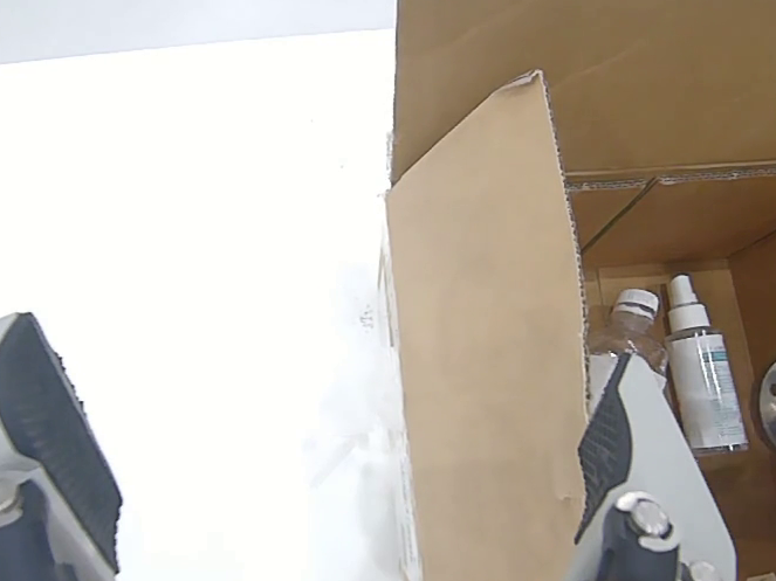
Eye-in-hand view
<question>Would carrying the box at column 483, row 317 to the spray at column 700, row 372 move it farther from the camera or closer to the camera?</question>
<answer>farther</answer>
<question>Which way along the image's horizontal axis does the box at column 483, row 317 need to go to meet the spray at column 700, row 372? Reply with left or right.</question>
<answer>right</answer>
<question>Is the spray at column 700, row 372 more than 0.7 inches wide from edge to edge?</question>
<answer>Yes</answer>
